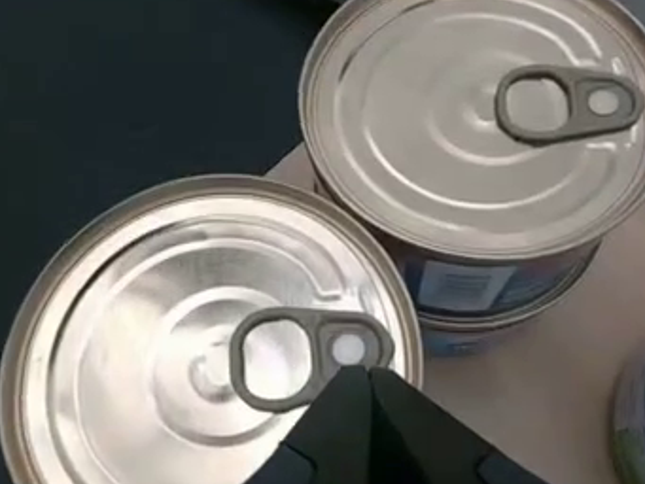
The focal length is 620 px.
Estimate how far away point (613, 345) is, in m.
0.201
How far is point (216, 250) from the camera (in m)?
0.134
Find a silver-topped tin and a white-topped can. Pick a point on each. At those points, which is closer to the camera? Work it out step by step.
Silver-topped tin: pixel (135, 439), depth: about 12.0 cm
White-topped can: pixel (488, 91), depth: about 14.8 cm
Comparison: 12.0 < 14.8
Closer: silver-topped tin
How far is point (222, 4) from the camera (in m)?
0.329
